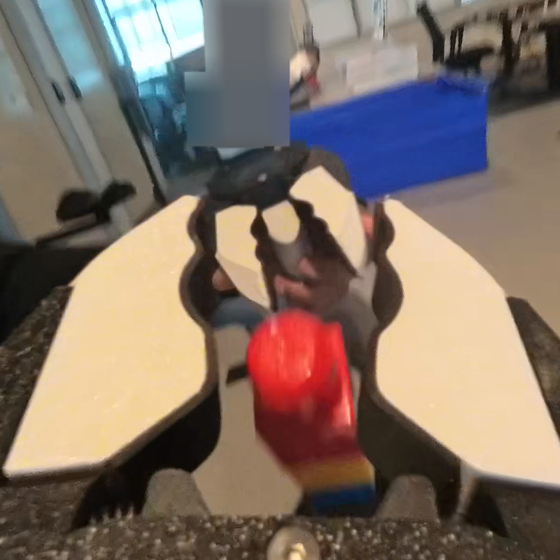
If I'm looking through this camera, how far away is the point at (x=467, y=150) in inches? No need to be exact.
22 inches
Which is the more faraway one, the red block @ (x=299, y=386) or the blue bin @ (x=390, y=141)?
The blue bin
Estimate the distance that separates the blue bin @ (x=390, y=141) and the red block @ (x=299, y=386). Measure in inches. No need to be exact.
18 inches
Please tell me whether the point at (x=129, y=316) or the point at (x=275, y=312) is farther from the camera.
The point at (x=275, y=312)
